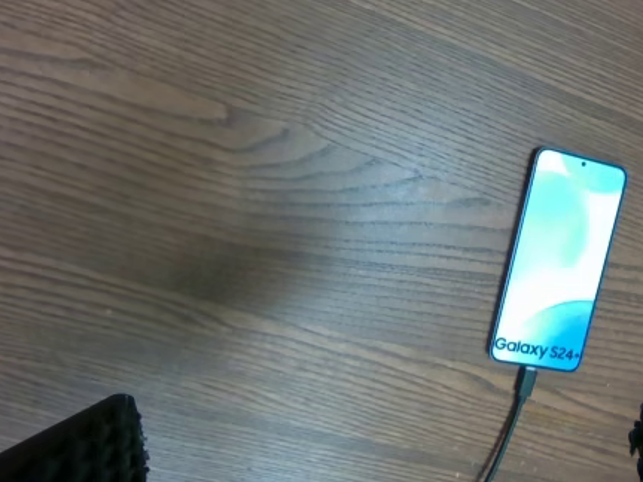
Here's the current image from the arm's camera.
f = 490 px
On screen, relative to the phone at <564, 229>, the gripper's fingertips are lower.
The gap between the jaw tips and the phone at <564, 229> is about 11.4 inches.
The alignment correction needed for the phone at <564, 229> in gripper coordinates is 5.3 inches right and 2.6 inches down.
